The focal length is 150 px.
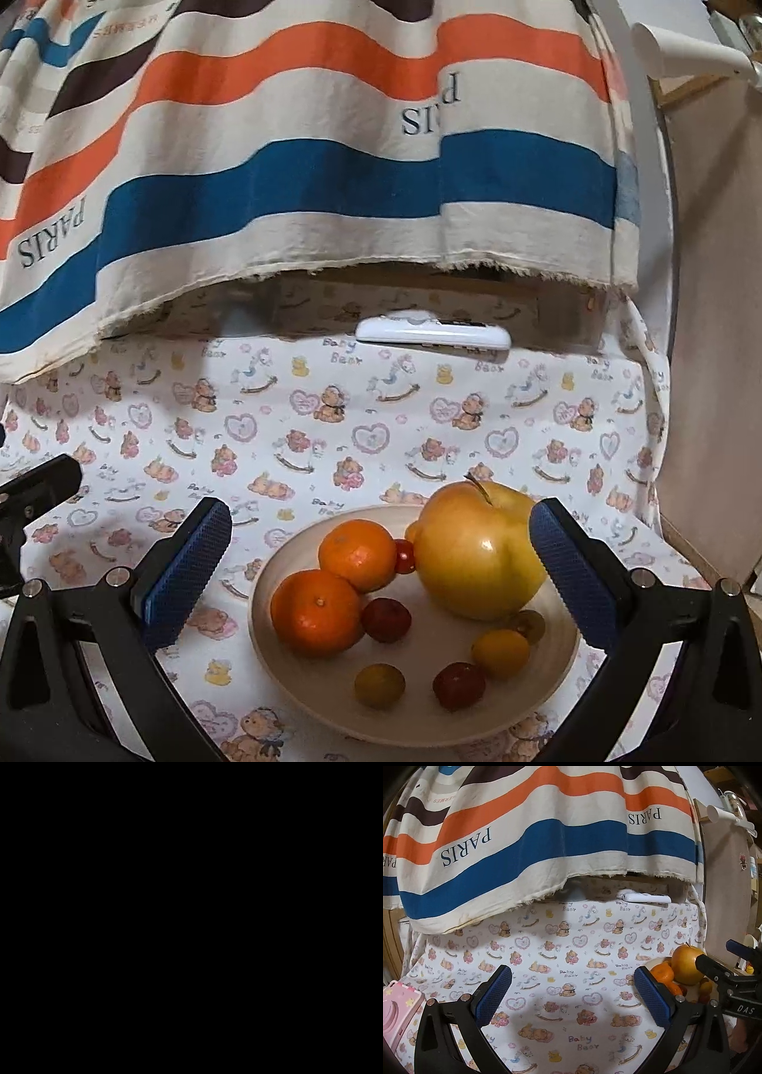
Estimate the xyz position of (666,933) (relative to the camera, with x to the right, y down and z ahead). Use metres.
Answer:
(0.287, 0.029, 0.372)

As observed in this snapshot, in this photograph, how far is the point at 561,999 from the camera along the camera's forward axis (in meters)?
0.226

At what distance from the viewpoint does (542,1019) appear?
0.179 metres

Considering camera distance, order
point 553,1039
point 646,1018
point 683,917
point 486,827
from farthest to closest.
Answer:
point 683,917
point 486,827
point 646,1018
point 553,1039

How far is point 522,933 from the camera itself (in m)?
0.307

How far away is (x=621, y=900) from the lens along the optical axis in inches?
13.37

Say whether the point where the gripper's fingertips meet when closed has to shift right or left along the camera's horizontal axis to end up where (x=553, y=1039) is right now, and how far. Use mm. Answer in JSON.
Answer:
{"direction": "left", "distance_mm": 23}

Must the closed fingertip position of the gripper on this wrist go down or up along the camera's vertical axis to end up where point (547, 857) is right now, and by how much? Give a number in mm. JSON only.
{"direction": "up", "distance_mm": 127}

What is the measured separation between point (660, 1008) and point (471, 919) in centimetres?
29.2

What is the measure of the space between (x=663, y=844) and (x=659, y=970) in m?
0.282

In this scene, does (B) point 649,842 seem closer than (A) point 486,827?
No

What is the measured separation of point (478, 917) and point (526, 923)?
104mm

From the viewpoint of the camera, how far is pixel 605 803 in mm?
207

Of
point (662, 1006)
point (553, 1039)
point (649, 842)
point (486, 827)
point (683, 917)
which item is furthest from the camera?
point (683, 917)

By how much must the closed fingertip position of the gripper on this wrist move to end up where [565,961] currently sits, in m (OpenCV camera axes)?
(-0.015, 0.052, 0.199)

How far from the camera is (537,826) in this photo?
173 millimetres

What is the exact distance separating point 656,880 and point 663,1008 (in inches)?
21.96

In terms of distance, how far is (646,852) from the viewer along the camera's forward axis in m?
0.318

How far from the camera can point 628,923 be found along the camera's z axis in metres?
0.338

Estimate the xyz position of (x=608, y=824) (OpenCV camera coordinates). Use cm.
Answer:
(7.0, -18.8, 22.0)

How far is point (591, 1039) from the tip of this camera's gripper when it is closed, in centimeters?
12.0

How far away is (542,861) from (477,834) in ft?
0.567

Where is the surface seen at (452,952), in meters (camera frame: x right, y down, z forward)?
(-0.309, 0.073, 0.278)

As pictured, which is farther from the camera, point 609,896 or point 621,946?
point 609,896

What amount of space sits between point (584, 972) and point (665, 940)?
269mm

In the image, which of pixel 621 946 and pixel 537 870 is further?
pixel 621 946

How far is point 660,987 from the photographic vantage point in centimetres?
7.5
